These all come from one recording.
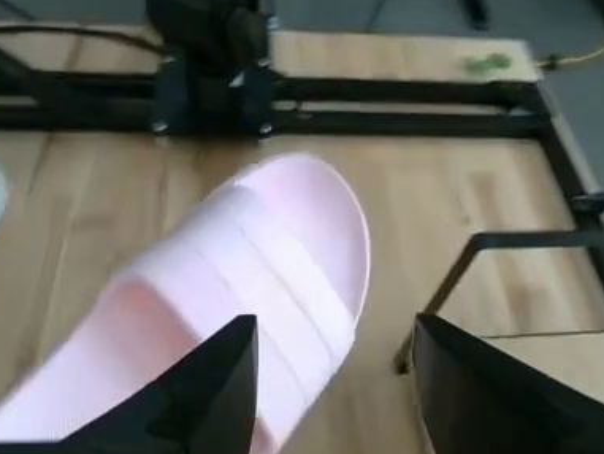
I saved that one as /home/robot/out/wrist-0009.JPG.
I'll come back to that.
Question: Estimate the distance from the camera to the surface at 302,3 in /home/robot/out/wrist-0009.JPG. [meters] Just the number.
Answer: 2.227

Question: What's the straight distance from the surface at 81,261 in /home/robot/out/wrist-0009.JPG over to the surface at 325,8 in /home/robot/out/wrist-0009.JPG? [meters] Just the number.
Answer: 2.047

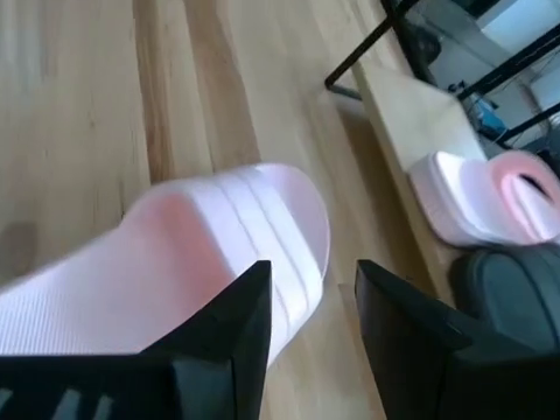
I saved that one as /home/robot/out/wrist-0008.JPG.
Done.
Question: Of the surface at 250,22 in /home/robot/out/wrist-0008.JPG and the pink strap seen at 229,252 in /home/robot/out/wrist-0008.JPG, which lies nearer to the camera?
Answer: pink strap seen at 229,252 in /home/robot/out/wrist-0008.JPG

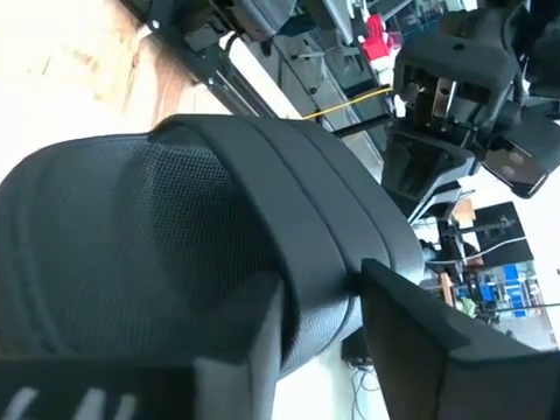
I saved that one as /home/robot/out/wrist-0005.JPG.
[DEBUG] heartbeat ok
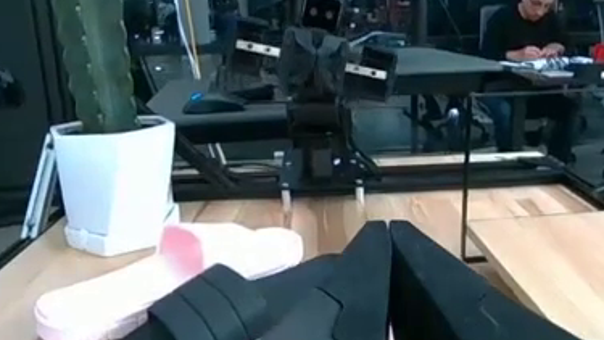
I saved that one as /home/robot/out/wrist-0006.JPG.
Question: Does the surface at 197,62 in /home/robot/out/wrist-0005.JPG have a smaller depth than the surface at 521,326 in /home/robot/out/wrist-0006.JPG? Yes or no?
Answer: No

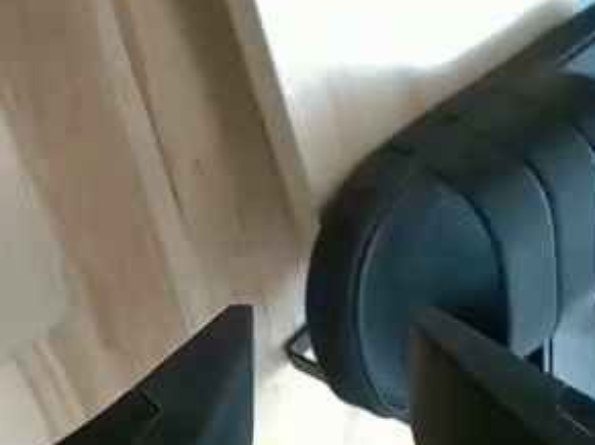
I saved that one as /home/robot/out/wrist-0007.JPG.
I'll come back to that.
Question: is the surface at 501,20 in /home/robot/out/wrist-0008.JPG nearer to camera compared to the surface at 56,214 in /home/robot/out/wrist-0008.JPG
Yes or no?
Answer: No

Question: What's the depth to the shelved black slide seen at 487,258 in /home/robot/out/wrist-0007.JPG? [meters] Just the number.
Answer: 0.217

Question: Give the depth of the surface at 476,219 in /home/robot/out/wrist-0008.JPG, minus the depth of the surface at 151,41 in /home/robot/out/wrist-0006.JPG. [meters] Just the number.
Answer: -3.607

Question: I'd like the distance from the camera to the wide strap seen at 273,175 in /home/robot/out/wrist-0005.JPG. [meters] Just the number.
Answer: 0.107

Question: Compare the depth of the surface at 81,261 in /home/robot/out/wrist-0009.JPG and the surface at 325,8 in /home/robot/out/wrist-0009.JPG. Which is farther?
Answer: surface at 325,8 in /home/robot/out/wrist-0009.JPG

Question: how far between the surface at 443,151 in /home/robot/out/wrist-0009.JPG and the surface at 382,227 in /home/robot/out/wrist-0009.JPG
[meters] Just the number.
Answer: 0.131

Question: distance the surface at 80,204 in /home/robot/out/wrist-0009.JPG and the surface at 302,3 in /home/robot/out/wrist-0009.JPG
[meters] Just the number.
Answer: 1.986

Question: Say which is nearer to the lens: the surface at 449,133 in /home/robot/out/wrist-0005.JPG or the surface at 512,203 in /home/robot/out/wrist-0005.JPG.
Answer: surface at 449,133 in /home/robot/out/wrist-0005.JPG

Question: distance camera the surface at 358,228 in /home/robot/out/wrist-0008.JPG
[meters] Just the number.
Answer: 0.324

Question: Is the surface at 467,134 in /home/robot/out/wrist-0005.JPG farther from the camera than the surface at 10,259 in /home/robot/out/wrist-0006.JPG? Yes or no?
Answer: No

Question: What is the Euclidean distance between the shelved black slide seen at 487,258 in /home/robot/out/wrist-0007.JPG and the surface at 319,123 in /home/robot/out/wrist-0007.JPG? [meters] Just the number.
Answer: 0.070

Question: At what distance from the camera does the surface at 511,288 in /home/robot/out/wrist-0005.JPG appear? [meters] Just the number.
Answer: 3.836

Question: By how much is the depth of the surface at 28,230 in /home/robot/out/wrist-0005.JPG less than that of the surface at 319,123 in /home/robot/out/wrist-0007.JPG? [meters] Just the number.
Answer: 0.109

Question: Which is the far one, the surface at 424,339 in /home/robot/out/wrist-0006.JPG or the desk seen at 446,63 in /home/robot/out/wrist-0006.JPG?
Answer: desk seen at 446,63 in /home/robot/out/wrist-0006.JPG

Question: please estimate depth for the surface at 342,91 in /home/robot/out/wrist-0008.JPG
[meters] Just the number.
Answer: 0.400

